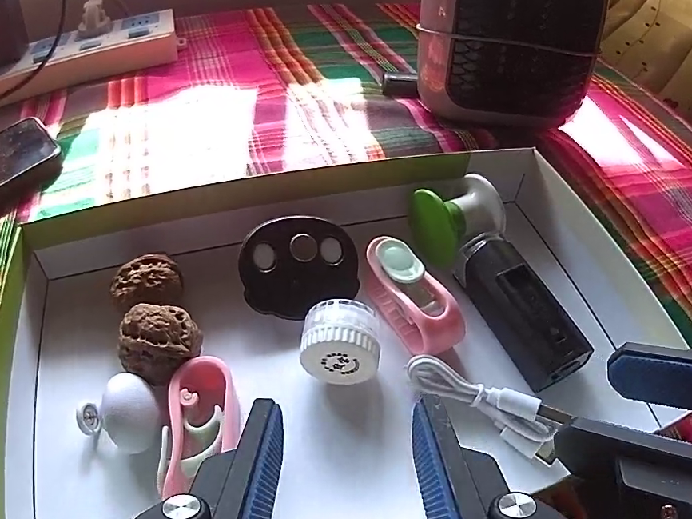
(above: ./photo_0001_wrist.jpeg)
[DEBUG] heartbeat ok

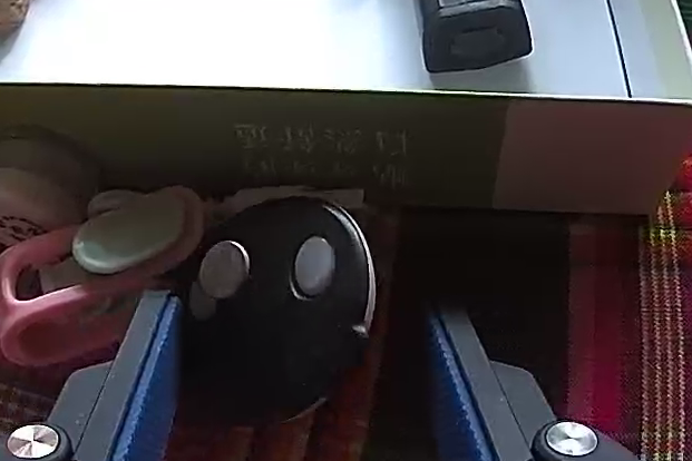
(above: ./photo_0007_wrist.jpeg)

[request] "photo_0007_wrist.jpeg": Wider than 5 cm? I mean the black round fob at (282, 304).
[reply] No.
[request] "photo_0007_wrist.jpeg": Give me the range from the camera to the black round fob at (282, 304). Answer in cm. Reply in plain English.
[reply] It's roughly 10.5 cm from the lens.
